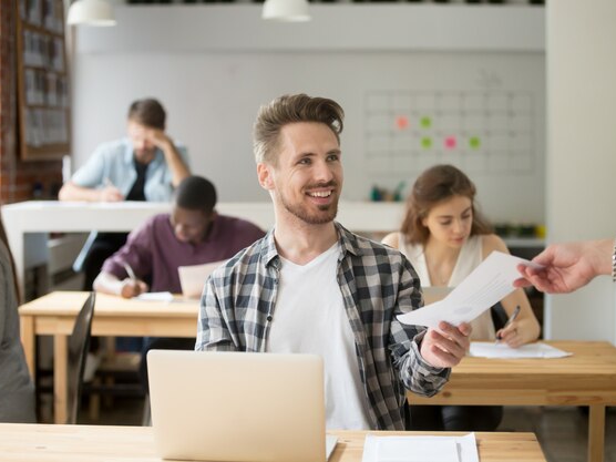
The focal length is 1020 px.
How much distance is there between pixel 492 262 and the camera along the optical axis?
6.17 feet

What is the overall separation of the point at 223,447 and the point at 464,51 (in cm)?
621

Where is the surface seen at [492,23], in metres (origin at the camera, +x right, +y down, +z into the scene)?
(1.40, -1.57, 7.71)

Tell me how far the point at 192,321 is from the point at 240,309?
6.05ft

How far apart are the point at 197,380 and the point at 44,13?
5429 millimetres

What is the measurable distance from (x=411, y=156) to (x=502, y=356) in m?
4.57

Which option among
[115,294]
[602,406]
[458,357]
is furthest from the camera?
[115,294]

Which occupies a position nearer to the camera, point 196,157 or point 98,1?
point 98,1

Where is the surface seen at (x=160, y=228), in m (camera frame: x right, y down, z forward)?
(-0.71, -0.01, 4.86)

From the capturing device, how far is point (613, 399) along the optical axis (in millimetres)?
3267

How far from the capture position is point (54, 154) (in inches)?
280

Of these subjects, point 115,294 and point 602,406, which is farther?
point 115,294

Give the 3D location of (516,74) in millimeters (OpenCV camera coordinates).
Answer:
(1612, -1206, 7849)

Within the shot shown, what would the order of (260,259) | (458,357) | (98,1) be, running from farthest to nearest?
(98,1), (260,259), (458,357)

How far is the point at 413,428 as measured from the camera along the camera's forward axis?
3.58 meters

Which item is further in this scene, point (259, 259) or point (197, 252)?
point (197, 252)

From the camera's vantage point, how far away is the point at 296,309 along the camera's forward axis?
2.52 meters

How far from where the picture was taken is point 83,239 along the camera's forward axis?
6.82m

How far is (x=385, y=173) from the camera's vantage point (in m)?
7.95

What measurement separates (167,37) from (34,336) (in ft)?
12.8

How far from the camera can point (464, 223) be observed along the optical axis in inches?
149

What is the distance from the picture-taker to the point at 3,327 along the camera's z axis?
314 centimetres

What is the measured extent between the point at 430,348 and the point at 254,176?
5800 mm
